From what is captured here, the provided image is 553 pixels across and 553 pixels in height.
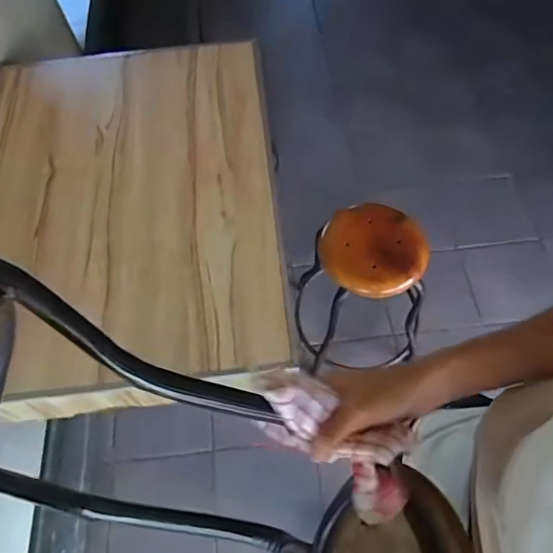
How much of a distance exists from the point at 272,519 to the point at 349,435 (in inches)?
44.27

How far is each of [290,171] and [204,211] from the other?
124.3 centimetres

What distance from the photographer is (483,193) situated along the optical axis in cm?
188.4

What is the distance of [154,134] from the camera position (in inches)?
41.19

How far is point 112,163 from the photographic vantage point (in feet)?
3.330

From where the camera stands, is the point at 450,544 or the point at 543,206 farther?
the point at 543,206

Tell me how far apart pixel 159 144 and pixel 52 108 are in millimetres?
239

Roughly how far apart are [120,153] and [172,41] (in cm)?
155.9

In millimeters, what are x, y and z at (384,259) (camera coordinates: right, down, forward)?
(249, -39, 1179)

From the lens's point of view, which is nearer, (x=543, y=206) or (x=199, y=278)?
(x=199, y=278)

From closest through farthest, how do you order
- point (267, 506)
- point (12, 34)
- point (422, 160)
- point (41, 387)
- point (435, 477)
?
point (435, 477) < point (41, 387) < point (12, 34) < point (267, 506) < point (422, 160)

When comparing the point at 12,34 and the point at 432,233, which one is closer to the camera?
the point at 12,34

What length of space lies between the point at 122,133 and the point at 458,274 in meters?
1.087

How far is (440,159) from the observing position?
6.155 ft

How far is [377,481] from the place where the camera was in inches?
17.30

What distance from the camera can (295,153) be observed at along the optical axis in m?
2.124

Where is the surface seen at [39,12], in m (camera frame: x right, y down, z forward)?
(-0.630, -0.701, 1.354)

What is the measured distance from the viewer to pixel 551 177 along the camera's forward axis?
73.60 inches

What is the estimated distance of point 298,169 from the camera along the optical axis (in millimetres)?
2127

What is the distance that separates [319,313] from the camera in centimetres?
152.0

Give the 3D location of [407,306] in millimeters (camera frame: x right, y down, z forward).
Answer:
(397, 91, 1539)

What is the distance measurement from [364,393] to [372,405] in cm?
1.2

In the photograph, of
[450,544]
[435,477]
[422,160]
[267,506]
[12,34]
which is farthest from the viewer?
[422,160]
